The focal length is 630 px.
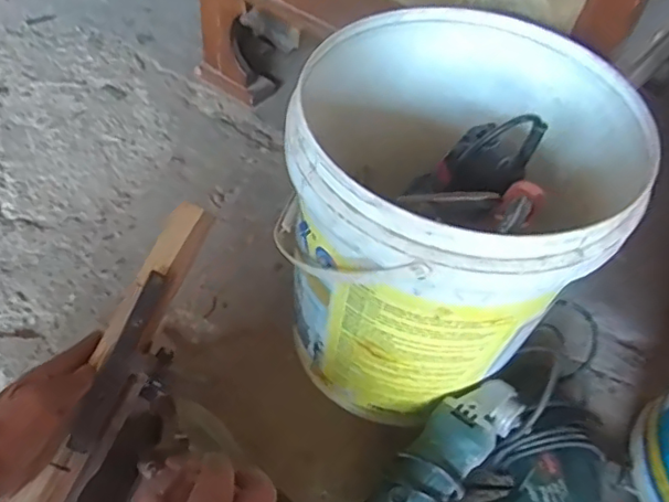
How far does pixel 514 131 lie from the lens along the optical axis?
0.635m

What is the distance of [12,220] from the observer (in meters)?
0.898

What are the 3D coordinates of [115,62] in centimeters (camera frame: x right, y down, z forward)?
(-41.1, -35.4, 116.0)

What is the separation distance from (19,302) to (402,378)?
52.2cm

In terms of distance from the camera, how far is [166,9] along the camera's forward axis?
1.274 m

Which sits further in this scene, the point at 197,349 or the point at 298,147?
the point at 197,349

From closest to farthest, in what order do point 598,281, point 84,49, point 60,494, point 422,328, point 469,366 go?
1. point 60,494
2. point 422,328
3. point 469,366
4. point 598,281
5. point 84,49

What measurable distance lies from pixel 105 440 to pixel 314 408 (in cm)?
29.6

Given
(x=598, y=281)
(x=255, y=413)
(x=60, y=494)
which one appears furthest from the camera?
(x=598, y=281)

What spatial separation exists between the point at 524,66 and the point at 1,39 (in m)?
0.995

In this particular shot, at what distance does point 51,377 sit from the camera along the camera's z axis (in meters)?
0.482

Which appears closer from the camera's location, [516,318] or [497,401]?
[516,318]

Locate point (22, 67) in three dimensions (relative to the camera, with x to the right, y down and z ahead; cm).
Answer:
(-57.8, -34.0, 112.9)

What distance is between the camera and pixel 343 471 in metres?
0.718

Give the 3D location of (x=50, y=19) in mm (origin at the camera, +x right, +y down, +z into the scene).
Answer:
(-568, -463, 1228)

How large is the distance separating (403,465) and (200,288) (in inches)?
14.48

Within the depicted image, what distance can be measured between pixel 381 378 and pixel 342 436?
112 mm

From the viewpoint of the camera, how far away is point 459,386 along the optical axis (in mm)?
682

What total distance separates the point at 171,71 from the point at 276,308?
1.895ft

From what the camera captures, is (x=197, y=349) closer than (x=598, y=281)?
Yes

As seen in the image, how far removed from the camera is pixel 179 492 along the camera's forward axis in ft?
1.480

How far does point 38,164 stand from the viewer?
980 mm

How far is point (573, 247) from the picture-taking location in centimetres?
48.7
